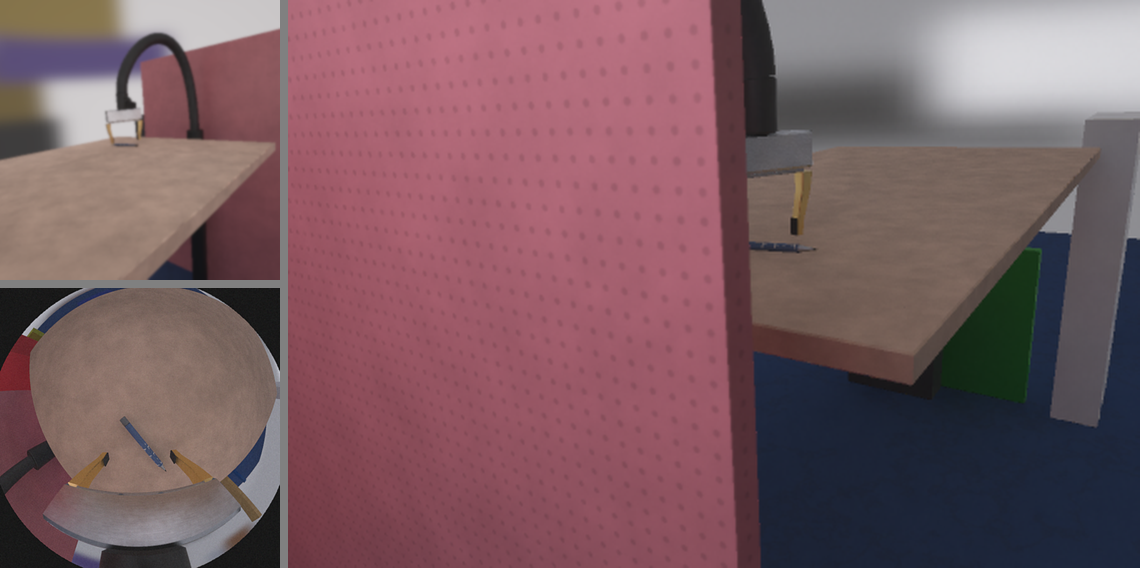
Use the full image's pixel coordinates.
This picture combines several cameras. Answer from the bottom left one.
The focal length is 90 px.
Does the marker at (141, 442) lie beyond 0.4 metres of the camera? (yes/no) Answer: no
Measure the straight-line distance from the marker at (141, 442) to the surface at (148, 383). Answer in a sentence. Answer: The real-world distance between the marker at (141, 442) and the surface at (148, 383) is approximately 0.100 metres.
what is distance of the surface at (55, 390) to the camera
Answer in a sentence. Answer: The surface at (55, 390) sits 0.141 metres from the camera.
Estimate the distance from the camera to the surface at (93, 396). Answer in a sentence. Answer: The surface at (93, 396) lies at roughly 0.149 metres from the camera.
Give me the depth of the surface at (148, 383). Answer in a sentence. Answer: The z-distance from the camera to the surface at (148, 383) is 0.146 metres.
